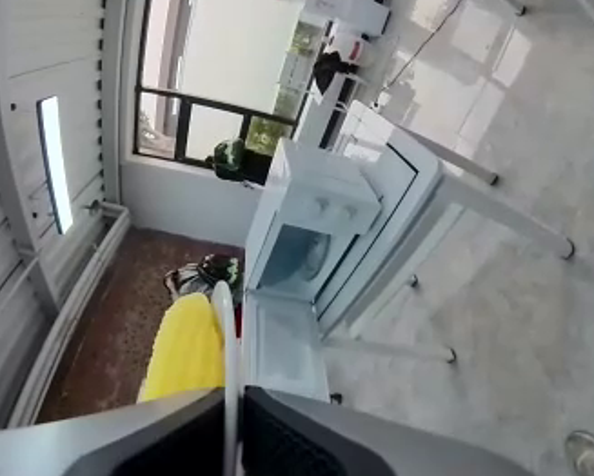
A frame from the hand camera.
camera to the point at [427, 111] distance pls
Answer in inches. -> Close to 69.4 in.
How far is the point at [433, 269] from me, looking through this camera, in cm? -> About 148.0 cm from the camera.
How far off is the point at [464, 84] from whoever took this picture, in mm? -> Somewhere near 1469 mm.
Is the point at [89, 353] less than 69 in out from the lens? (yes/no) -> no
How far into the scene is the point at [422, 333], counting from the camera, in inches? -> Close to 56.0 in.
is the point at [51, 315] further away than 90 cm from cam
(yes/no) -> yes
